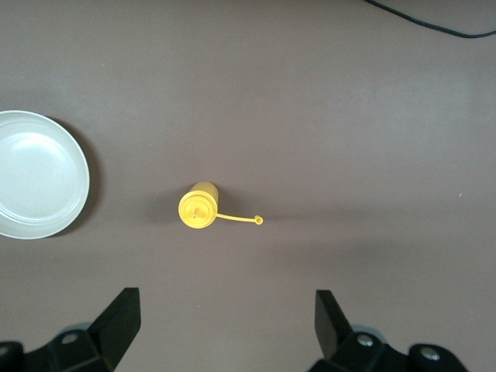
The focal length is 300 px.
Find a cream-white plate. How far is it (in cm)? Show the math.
Location: (43, 166)
Edge pixels: (44, 117), (44, 236)
Size in pixels = 236 - 117 = 119 px
Actual size: about 18.7 cm
Distance = focal length * actual size / size in pixels = 300 * 18.7 / 119 = 47.1 cm
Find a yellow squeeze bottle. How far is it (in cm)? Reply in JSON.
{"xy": [198, 208], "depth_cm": 35.6}
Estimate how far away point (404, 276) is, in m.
0.549
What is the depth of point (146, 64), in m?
0.470
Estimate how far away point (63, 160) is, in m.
0.475
